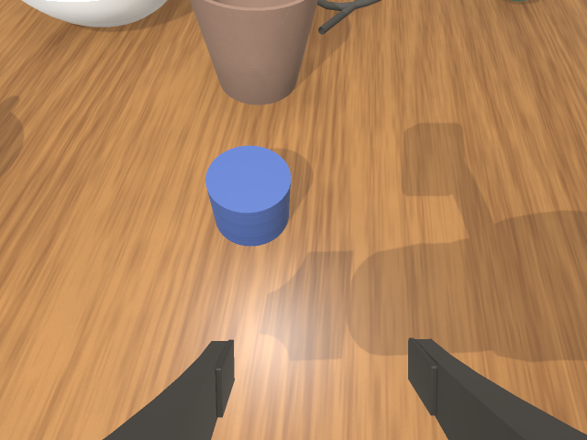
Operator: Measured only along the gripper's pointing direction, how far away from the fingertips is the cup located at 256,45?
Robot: 9.8 cm
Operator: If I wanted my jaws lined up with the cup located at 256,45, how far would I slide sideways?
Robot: 3.5 cm to the left
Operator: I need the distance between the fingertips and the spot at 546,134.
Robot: 25.7 cm
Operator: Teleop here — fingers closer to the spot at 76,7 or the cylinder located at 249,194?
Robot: The cylinder located at 249,194
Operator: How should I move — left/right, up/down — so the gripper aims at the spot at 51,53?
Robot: 21.3 cm to the left, then 18.4 cm up
